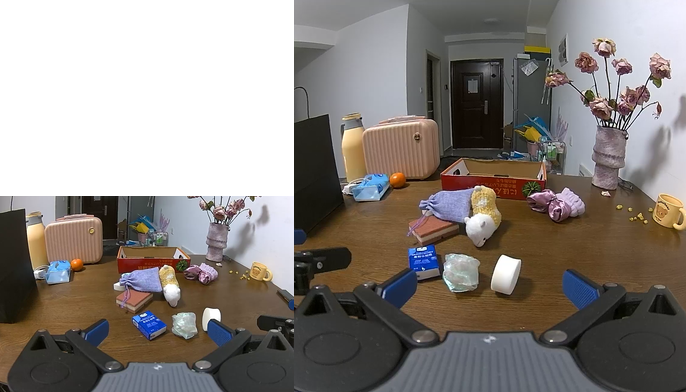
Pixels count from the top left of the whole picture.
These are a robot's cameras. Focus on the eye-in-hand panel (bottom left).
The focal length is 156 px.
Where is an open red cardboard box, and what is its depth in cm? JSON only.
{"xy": [153, 263], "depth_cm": 67.5}
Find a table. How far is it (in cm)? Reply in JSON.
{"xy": [55, 301], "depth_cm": 44.2}
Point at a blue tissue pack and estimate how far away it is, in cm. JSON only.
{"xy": [149, 325], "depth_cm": 35.5}
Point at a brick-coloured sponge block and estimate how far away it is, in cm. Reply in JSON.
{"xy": [135, 299], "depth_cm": 44.4}
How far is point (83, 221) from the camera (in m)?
0.637
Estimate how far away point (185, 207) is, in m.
1.744
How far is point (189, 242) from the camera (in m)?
1.720
